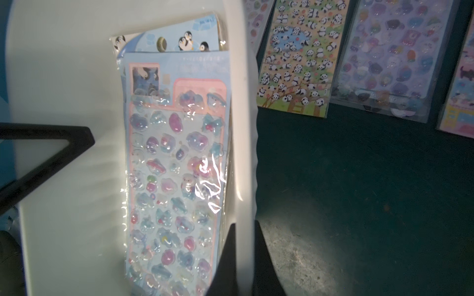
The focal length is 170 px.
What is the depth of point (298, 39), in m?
0.231
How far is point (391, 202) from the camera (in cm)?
18.4
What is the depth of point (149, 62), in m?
0.120
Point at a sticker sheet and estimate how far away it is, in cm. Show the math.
Location: (298, 65)
Endpoints: (266, 46), (336, 60)
Span in the image = √((336 - 266)² + (60 - 46)²) = 71 px
Real span ≈ 9.5 cm
Depth = focal length × real span / span in the image = 170 × 9.5 / 71 = 22.7 cm
